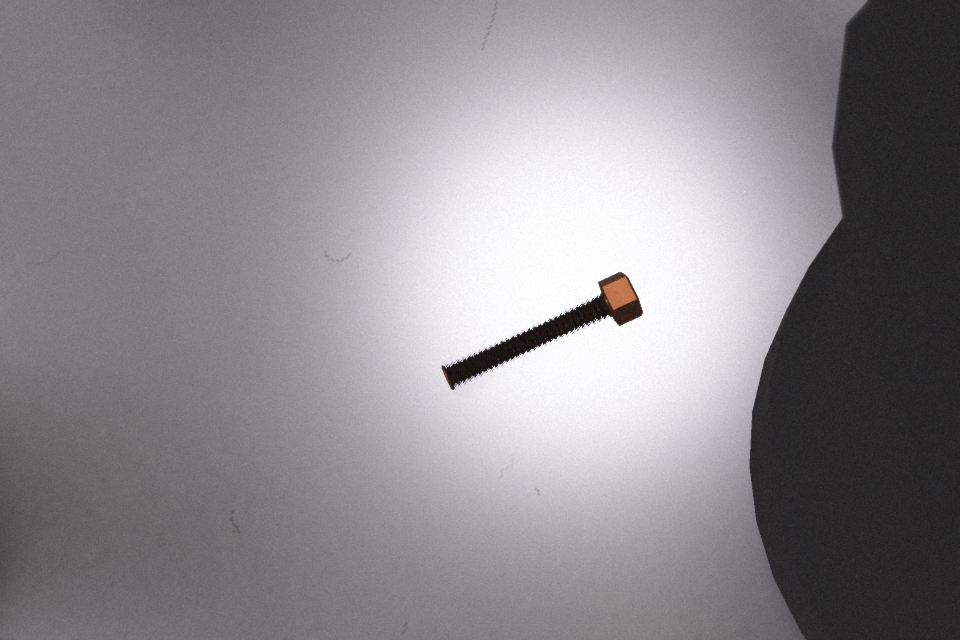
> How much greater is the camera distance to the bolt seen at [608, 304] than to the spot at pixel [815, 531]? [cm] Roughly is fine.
4
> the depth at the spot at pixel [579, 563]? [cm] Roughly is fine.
21
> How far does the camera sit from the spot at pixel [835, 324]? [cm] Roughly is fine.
18
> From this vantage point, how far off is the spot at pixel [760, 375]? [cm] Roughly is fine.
21
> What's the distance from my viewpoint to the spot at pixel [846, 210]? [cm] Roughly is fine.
12
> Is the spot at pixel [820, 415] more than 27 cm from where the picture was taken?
No
